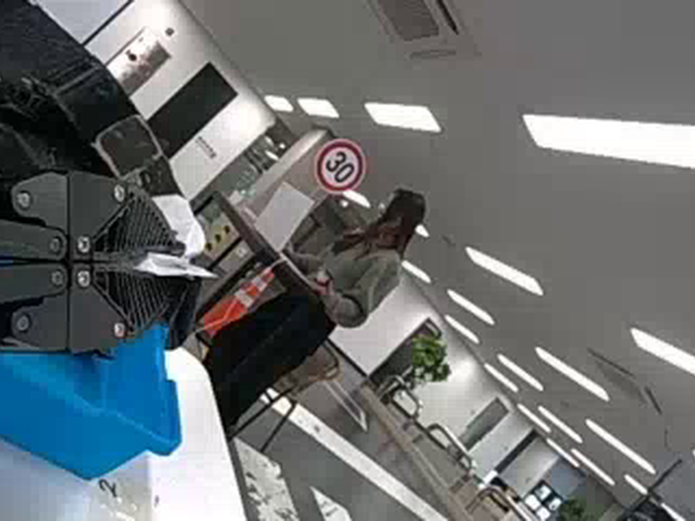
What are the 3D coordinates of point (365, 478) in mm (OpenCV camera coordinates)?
(160, 1964, 4243)

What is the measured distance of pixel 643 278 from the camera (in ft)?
11.371

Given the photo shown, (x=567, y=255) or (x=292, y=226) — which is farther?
(x=567, y=255)

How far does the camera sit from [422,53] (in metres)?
3.397

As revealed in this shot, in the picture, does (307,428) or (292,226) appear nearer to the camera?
(292,226)

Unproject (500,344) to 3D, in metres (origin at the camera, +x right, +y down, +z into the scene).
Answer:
(2.244, 1.234, 7.061)

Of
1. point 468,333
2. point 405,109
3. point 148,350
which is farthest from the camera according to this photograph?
point 468,333

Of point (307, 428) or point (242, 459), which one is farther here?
point (307, 428)

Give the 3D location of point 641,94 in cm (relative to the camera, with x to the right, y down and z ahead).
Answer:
(141.4, -80.1, 232.3)

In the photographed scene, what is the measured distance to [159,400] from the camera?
0.437 m

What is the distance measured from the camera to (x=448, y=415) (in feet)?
22.054

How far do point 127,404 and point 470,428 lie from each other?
6922mm

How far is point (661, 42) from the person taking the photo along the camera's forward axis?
205.7cm

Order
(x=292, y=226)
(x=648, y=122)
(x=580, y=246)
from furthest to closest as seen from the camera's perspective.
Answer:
(x=580, y=246), (x=648, y=122), (x=292, y=226)

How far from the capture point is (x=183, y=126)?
6.578 metres

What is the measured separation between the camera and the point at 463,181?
451.1 centimetres

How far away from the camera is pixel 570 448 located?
22.407 ft

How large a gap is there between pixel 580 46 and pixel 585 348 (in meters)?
3.714

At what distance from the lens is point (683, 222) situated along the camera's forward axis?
2.777 m

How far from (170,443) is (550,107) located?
3.041 meters

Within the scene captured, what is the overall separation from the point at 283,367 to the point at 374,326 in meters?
5.211

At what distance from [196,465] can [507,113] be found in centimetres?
322.0

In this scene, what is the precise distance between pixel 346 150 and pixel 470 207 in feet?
5.310
